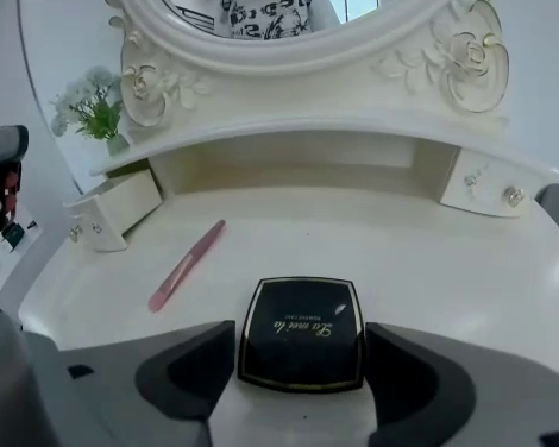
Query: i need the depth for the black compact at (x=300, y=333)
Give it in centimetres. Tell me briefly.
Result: Estimated at 8.0 cm.
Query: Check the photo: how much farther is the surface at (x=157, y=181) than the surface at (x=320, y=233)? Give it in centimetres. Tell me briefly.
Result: Roughly 9.0 cm.
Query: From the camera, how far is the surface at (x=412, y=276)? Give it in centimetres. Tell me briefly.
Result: Depth: 11.6 cm.
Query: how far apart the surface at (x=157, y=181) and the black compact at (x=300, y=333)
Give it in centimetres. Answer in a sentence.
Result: That's roughly 29.7 cm.
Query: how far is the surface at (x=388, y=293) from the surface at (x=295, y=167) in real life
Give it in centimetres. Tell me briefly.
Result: About 23.4 cm apart.
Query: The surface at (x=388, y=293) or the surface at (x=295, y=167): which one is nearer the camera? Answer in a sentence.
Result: It's the surface at (x=388, y=293).
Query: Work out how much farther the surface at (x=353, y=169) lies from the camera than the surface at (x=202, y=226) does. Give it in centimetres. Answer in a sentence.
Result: It's 5.5 cm farther away.
